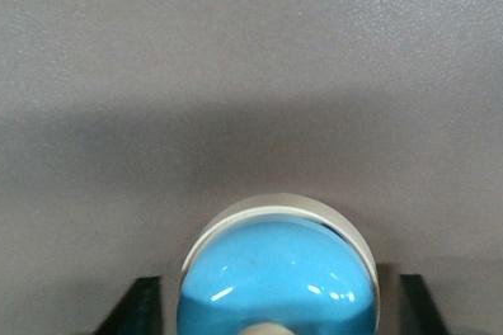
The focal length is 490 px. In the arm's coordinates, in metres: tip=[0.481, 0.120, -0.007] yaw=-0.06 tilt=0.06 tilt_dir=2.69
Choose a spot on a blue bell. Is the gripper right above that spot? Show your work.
Blue bell: pixel (278, 308)
Spot straight below the gripper: (279, 292)
Gap right in the picture ≈ 0.004 m
Gap up in the picture ≈ 0.015 m (as if seen from straight overhead; perspective puts the point's pixel below the landing spot)
Picture right, in the arm's axes = (cos(yaw), sin(yaw)) = (cos(-0.06), sin(-0.06)) = (0.998, -0.060)
Picture up, in the arm's axes = (-sin(yaw), cos(yaw)) = (0.060, 0.998)
Move = gap right * picture right + gap up * picture up = 0.004 * (0.998, -0.060) + 0.015 * (0.060, 0.998) = (0.005, 0.015) m
Target = tip + move = (0.481, 0.120) + (0.005, 0.015) = (0.486, 0.135) m
Length of the move = sqrt(0.005^2 + 0.015^2) = 0.016 m
Lined up (within 0.02 m)? 0.016 < 0.02, so yes
